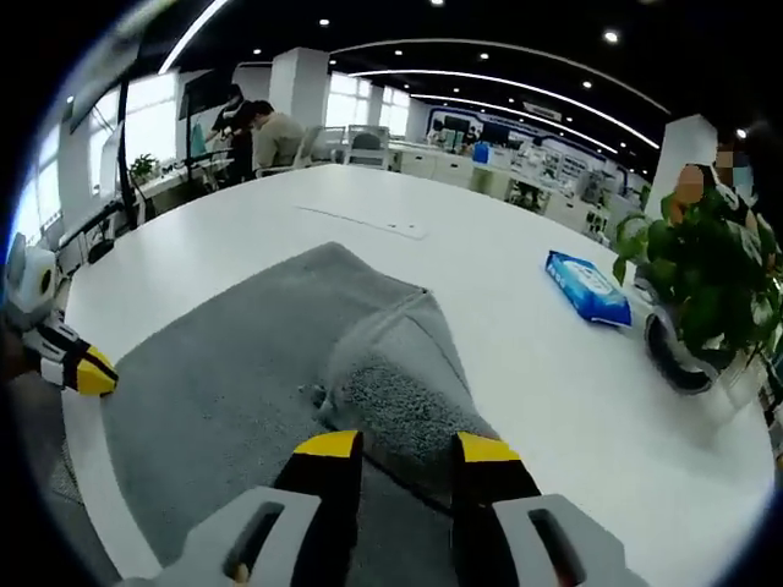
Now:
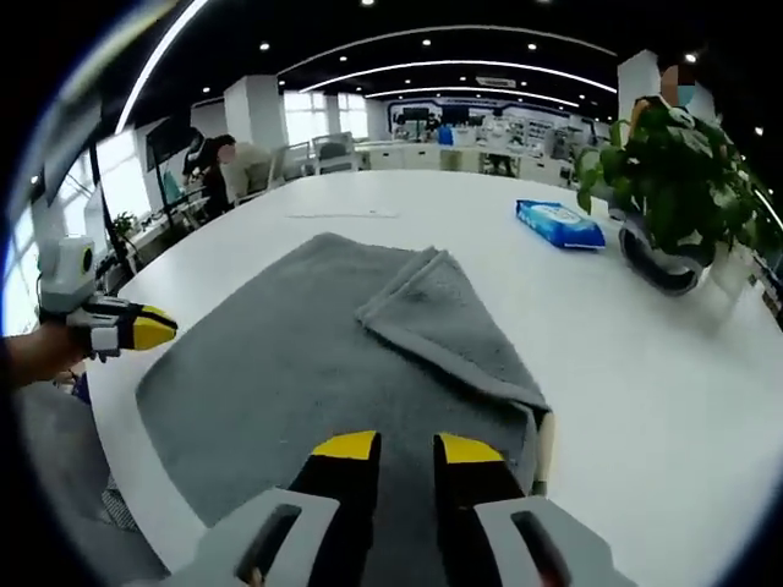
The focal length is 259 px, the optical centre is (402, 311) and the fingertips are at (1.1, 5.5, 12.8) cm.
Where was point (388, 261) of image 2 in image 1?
[389, 297]
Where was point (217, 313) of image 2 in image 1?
[200, 312]
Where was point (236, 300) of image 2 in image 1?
[222, 302]
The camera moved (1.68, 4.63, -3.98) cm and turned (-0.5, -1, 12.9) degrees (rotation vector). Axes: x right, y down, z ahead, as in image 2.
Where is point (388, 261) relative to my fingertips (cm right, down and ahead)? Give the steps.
In image 1: (389, 297)
Lens distortion: small
Corrected for the turn = (389, 297) rotated by (0.5, 1, -12.9) degrees = (390, 298)
Shift in y = 298 - 261 = 37 px
Pixels from centre = 298 - 311 = -13 px
Depth = (focal length * move down - pixels from centre * move ahead) / shift = (259 * 4.63 - (-13) * (-3.98)) / 37 = (1199.17 - 51.74) / 37 = 1147.43 / 37 = 31.0 cm
Right of the camera ≈ -1.7 cm
Down from the camera ≈ -6.2 cm
From the fingertips = (right, down, depth) - fingertips = (-1.7, -6.2, 31.0) - (1.1, 5.5, 12.8) = (-2.8, -11.7, 18.2) cm
Between the fingers? no
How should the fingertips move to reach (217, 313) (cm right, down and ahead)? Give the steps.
In image 1: (200, 312)
Lens distortion: too large to triangulate
Estimated depth ≈ 25.3 cm
Right of the camera ≈ -22.2 cm
Down from the camera ≈ 0.2 cm
From the fingertips = (right, down, depth) - fingertips = (-22.2, 0.2, 25.3) - (1.1, 5.5, 12.8) = (-23.3, -5.3, 12.5) cm
Between the fingers? no
